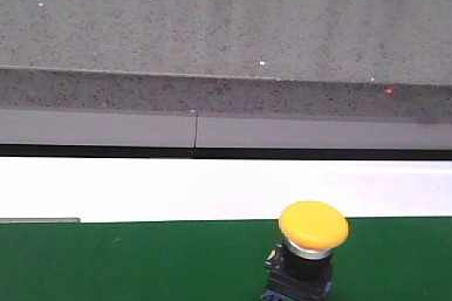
How broad is the yellow button? Use a full sentence.
Answer:
The width across the yellow button works out to 3.9 cm.
